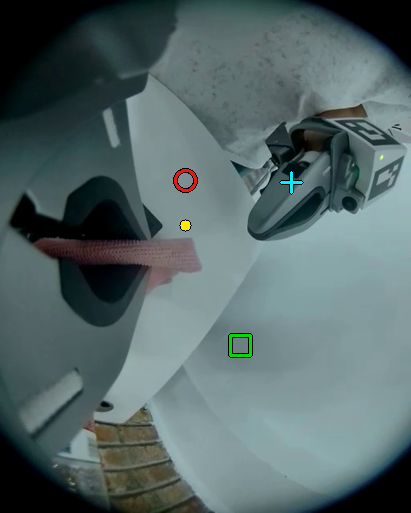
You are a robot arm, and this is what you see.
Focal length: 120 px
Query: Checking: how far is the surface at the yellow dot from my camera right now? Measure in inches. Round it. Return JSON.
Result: {"answer_in": 6}
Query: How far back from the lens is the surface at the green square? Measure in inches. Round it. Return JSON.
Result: {"answer_in": 14}
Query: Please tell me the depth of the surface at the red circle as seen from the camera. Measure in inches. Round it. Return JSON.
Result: {"answer_in": 6}
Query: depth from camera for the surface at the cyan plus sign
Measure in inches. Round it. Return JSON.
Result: {"answer_in": 3}
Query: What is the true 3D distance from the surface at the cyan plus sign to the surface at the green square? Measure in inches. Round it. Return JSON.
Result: {"answer_in": 18}
